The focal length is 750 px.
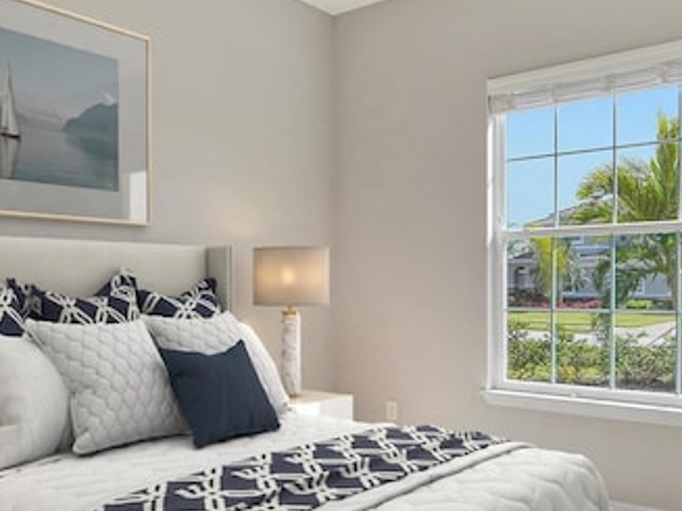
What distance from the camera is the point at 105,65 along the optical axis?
11.1 ft

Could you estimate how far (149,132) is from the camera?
3.55 meters

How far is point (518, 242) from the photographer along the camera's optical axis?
157 inches

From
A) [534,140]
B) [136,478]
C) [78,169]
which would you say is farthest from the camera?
[534,140]

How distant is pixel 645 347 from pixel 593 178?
0.86 m

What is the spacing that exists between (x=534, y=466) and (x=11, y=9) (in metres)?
2.61

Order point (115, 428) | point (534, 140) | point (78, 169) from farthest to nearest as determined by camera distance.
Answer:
point (534, 140)
point (78, 169)
point (115, 428)

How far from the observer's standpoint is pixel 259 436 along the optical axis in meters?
2.60

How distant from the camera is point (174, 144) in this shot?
3693 millimetres

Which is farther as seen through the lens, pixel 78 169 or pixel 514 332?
pixel 514 332

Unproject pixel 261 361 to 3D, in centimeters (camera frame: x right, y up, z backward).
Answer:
(-32, -44, -304)

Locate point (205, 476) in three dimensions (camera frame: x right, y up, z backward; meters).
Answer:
(-0.36, -0.59, -1.95)

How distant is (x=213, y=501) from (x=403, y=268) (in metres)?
2.69

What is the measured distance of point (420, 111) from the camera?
168 inches

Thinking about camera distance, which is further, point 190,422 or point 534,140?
point 534,140

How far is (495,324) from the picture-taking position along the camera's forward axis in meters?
4.01

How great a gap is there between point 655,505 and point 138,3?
3351mm

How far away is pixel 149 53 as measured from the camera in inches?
140

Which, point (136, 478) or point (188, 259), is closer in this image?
point (136, 478)

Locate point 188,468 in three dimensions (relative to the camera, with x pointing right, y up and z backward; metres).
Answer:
(-0.45, -0.63, -2.16)

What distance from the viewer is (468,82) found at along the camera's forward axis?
410 cm

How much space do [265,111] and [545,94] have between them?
58.5 inches

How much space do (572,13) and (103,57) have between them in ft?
7.32
